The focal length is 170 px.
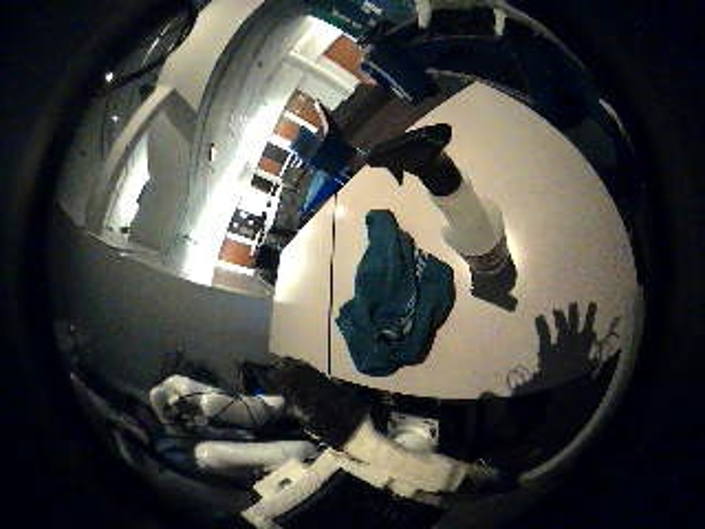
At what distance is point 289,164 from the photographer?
16.442 feet

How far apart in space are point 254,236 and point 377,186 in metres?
5.575

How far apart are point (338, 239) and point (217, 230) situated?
17.765 ft

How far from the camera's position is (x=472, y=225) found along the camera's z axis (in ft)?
0.489

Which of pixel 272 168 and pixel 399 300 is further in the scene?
pixel 272 168

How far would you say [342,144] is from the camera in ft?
5.484

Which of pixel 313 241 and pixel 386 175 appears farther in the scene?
pixel 313 241

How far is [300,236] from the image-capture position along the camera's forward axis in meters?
1.145

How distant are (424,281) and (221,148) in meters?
5.724

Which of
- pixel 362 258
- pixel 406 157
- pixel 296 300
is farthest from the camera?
pixel 296 300

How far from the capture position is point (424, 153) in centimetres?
9.6

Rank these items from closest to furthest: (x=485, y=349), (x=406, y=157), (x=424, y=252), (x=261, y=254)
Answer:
(x=406, y=157) → (x=485, y=349) → (x=424, y=252) → (x=261, y=254)

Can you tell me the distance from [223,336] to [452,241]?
2.432m

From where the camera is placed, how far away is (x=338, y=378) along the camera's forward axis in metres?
0.459

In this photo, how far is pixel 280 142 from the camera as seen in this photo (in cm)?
478.9

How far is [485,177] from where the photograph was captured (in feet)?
0.913

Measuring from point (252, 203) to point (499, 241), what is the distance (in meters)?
6.304

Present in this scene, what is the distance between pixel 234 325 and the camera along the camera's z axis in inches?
68.43

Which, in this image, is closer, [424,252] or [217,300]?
[424,252]

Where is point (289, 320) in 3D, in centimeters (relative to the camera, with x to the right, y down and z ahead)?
(-34.9, 34.1, 88.5)

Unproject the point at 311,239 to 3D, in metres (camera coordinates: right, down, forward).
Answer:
(-0.228, -0.124, 0.946)

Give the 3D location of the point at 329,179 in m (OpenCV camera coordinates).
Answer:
(-0.271, -1.005, 1.938)

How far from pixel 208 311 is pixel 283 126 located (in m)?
6.116
